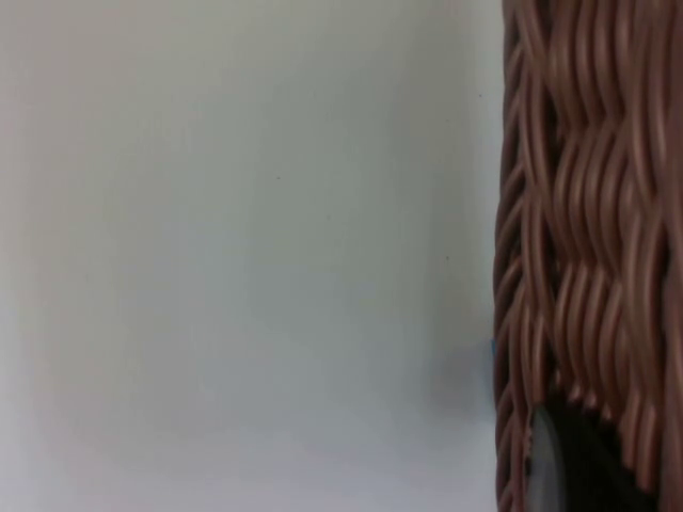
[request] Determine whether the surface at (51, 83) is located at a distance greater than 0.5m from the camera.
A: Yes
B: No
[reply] B: No
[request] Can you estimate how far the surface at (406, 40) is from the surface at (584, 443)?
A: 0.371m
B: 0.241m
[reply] B: 0.241m
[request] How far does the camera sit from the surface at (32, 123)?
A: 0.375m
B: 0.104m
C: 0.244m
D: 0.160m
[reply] C: 0.244m
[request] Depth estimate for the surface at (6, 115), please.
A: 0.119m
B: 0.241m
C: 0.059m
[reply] B: 0.241m
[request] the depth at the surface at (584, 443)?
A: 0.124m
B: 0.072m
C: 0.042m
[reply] A: 0.124m
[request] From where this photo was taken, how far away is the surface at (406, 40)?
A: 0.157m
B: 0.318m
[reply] B: 0.318m
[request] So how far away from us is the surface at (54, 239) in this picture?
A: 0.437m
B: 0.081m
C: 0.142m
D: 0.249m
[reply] D: 0.249m
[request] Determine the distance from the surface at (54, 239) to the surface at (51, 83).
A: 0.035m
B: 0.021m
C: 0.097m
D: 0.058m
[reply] D: 0.058m
